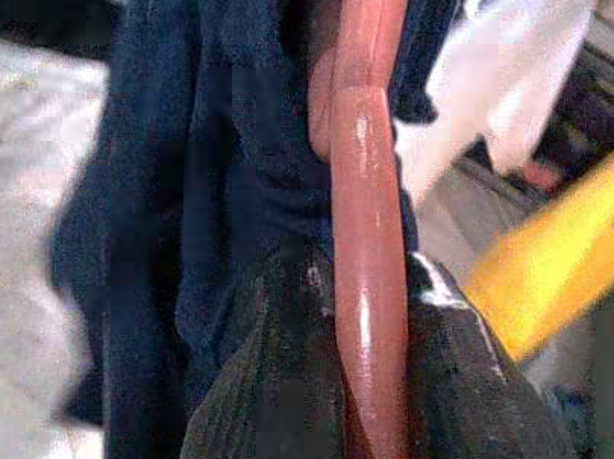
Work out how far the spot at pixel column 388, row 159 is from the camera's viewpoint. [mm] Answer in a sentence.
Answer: The spot at pixel column 388, row 159 lies at roughly 72 millimetres from the camera.
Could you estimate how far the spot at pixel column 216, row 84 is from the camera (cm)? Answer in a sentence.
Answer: Relative to the camera, the spot at pixel column 216, row 84 sits at a depth of 11.8 centimetres.
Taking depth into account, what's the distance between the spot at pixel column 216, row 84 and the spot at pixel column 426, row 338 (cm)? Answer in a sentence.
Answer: The Euclidean distance from the spot at pixel column 216, row 84 to the spot at pixel column 426, row 338 measures 7.2 centimetres.
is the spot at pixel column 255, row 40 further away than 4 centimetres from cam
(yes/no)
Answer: yes
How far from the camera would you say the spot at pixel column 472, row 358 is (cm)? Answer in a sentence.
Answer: The camera is separated from the spot at pixel column 472, row 358 by 6.2 centimetres.
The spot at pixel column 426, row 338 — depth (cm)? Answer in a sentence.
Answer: Looking through the camera, the spot at pixel column 426, row 338 is about 6.5 centimetres away.
